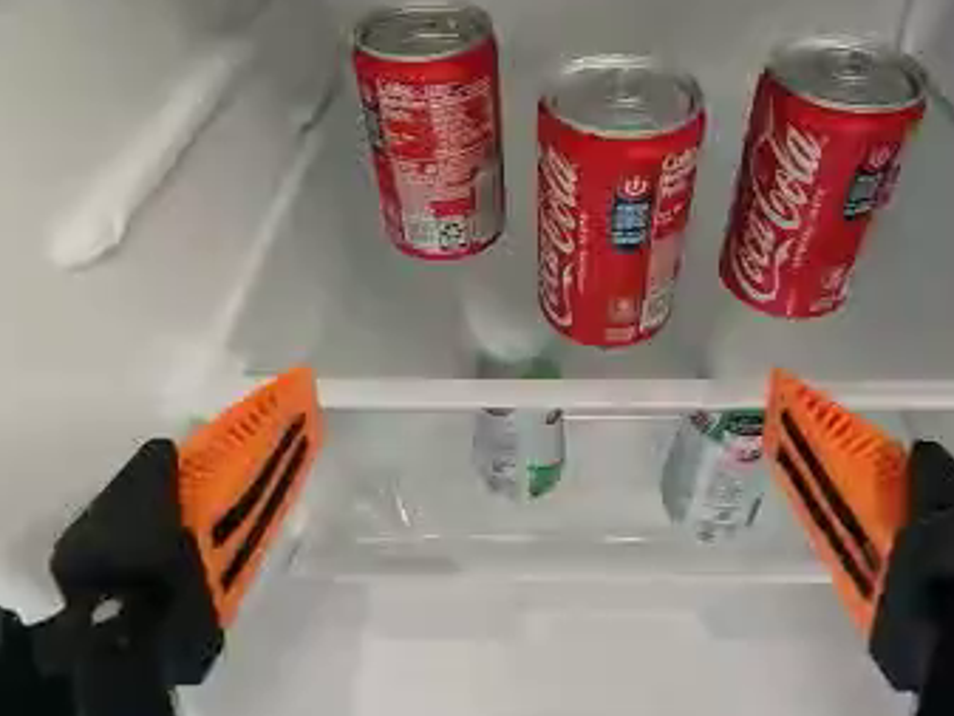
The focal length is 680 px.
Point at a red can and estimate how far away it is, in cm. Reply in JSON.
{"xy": [839, 103], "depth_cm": 22.4}
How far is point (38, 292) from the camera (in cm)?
19.5
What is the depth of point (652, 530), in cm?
41.1
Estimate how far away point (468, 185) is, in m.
0.289
